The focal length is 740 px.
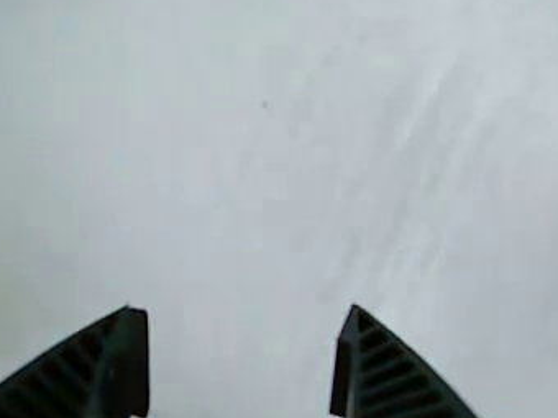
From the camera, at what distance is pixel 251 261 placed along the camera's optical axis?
0.828 feet

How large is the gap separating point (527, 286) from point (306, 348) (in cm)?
7.5

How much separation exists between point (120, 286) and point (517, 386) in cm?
13.9

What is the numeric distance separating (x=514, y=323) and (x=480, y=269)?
22 mm

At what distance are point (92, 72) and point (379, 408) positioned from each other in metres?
0.17

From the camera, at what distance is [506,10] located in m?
0.24

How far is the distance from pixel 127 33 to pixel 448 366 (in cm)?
15.5

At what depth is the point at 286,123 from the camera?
245mm

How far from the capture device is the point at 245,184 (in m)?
0.25

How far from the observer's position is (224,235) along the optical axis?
0.822ft

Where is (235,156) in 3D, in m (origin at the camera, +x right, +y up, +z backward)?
(-0.014, 0.017, -0.246)

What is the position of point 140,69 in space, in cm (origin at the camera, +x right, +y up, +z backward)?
(-4.5, 4.6, -24.0)

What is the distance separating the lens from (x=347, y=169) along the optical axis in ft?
0.81

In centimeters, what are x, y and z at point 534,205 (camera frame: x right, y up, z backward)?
(8.1, 0.1, -25.2)

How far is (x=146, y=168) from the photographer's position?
246 millimetres

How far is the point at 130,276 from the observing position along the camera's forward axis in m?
0.25

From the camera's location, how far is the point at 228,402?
0.26m

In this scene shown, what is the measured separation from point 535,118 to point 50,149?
0.16m
